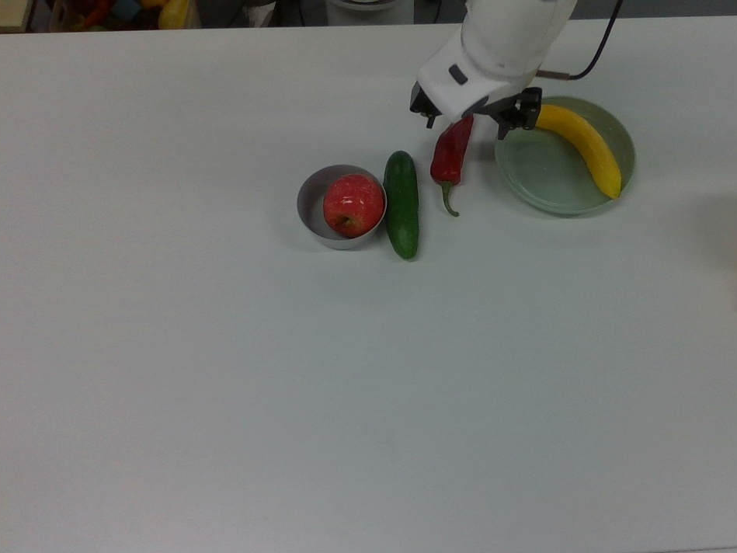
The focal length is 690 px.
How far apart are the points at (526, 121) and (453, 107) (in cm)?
17.8
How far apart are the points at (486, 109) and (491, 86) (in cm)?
8.4
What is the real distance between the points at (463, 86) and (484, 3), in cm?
9.1
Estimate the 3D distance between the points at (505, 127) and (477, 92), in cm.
18.5
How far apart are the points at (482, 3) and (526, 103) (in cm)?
21.1
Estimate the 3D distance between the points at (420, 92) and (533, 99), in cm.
12.8
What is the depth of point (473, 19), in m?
0.638
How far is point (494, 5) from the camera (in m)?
0.581
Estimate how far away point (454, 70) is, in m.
0.668
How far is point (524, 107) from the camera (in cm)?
79.7
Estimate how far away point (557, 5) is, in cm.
56.4
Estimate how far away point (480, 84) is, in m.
0.665
